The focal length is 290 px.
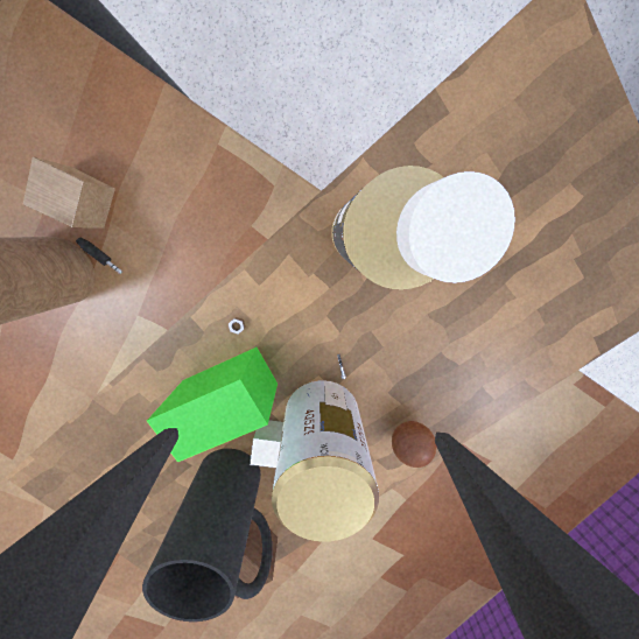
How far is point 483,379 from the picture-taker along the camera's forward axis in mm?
292

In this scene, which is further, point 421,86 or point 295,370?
point 421,86

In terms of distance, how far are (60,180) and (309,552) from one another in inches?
17.73

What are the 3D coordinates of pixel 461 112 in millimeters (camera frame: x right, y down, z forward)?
(110, -160, 226)

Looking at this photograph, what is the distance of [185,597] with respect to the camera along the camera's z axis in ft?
0.767

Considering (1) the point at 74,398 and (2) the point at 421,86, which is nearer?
(1) the point at 74,398

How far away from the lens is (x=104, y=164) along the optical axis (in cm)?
23.2

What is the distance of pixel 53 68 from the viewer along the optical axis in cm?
21.4

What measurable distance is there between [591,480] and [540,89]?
1.333 ft

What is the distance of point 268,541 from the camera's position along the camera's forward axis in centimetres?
28.8

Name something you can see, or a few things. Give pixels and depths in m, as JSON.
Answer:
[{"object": "nut", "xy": [234, 329], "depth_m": 0.269}, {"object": "can", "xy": [323, 465], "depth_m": 0.185}, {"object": "cube", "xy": [267, 444], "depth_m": 0.274}, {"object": "ball", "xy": [414, 444], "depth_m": 0.268}, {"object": "bolt", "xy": [341, 365], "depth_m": 0.280}, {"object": "mug", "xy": [210, 542], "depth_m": 0.218}]

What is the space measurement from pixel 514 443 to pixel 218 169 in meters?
0.400

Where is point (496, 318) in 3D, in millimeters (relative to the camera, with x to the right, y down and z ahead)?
(168, 0, 274)

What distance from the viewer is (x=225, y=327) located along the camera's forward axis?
0.272 meters

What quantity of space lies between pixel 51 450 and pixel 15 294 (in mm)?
216

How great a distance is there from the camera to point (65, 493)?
1.066 ft

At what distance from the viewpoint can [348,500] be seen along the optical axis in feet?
0.632
